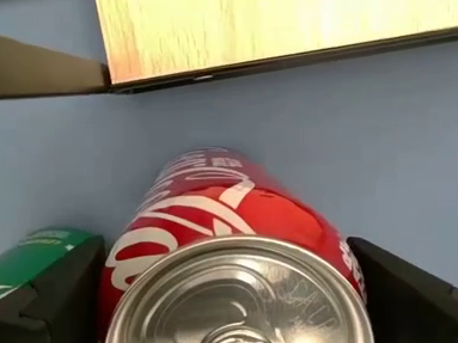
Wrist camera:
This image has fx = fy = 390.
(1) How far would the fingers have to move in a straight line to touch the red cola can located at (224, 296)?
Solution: Roughly 3.6 cm.
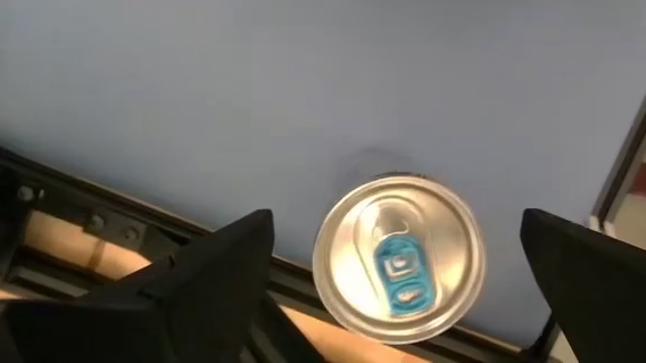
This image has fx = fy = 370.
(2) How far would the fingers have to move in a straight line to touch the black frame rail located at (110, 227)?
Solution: Roughly 19.6 cm.
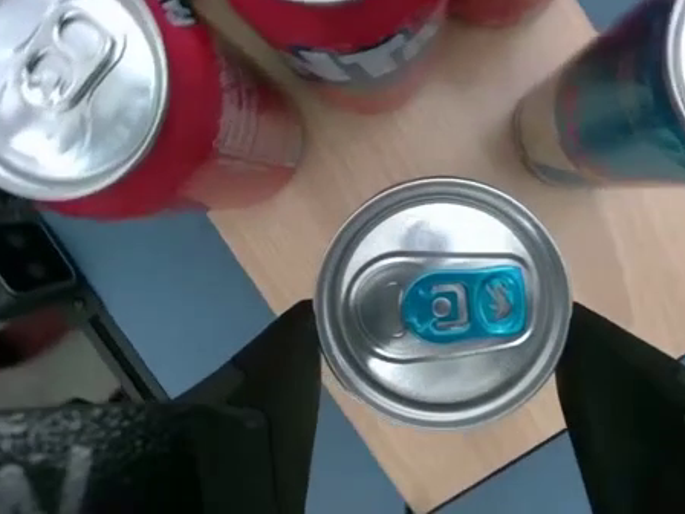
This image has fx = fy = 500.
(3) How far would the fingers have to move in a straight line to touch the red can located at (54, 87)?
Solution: Roughly 10.2 cm.
